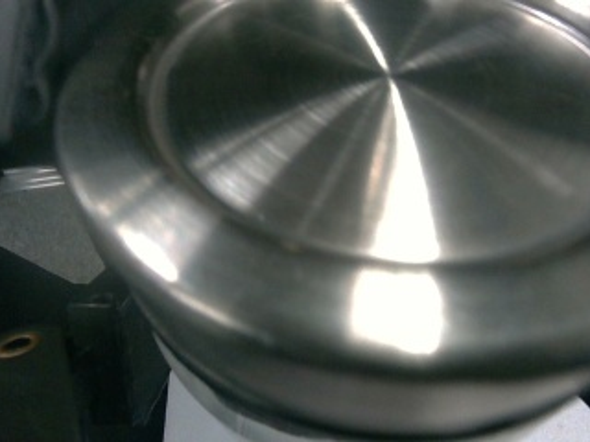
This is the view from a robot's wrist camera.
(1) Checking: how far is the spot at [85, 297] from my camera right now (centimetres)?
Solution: 7.1 centimetres.
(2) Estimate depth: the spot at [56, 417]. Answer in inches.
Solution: 2.2 inches.
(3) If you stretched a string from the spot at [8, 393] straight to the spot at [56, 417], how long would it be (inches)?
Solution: 0.4 inches.
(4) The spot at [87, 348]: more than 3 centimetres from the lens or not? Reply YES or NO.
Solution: YES.
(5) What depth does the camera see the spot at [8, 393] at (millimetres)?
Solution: 58 millimetres.
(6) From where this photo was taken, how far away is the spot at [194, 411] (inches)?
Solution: 6.9 inches.
